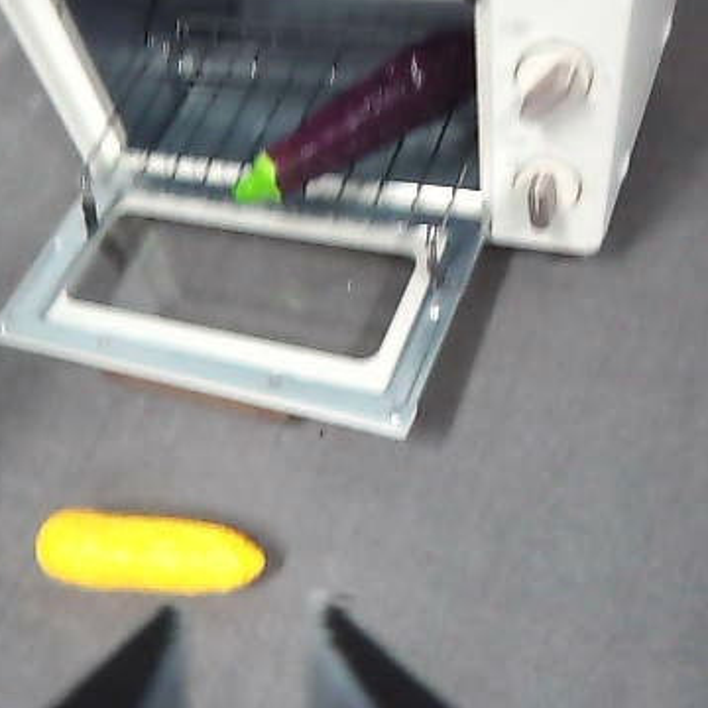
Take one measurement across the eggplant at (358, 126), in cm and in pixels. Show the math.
Real size ≈ 3.6 cm
Opposite edges: (341, 93), (372, 151)
Size in the image = √((372 − 341)² + (151 − 93)²) = 66 px
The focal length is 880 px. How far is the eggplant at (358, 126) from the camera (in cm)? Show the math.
Depth = focal length × real size ÷ size in the image = 880 × 3.6 ÷ 66 = 48.0 cm
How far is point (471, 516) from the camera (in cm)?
49.6
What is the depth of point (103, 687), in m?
0.100
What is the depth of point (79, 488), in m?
0.564
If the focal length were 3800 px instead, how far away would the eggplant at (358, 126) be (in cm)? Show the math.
Depth = focal length × real size ÷ size in the image = 3800 × 3.6 ÷ 66 = 207.3 cm
